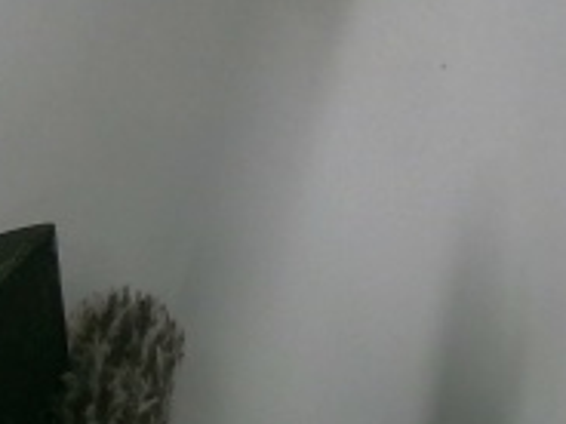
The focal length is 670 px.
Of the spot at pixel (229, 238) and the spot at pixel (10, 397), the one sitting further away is the spot at pixel (229, 238).
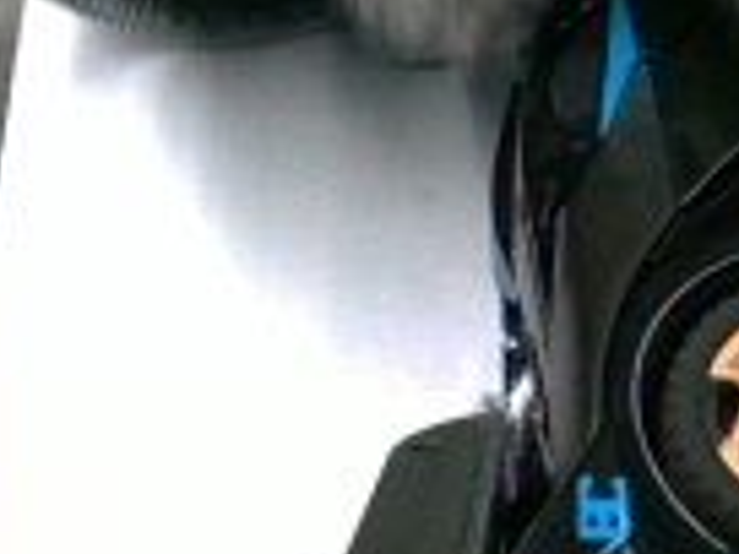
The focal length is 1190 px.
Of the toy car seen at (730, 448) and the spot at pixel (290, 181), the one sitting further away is the spot at pixel (290, 181).
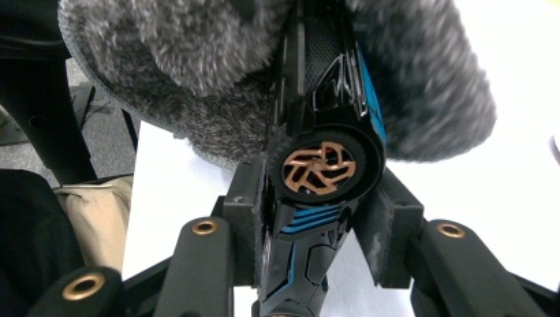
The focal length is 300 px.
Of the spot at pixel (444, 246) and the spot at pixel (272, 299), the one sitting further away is the spot at pixel (272, 299).
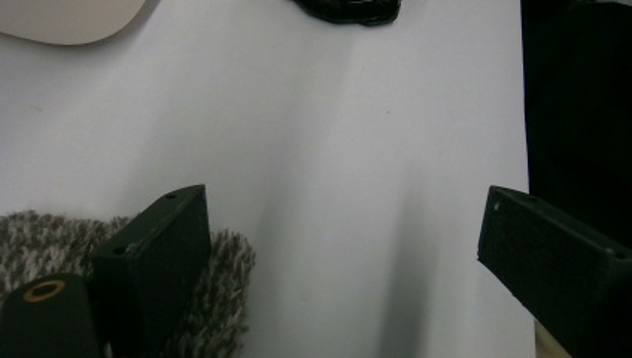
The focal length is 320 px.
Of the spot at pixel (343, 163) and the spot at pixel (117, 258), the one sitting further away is the spot at pixel (343, 163).
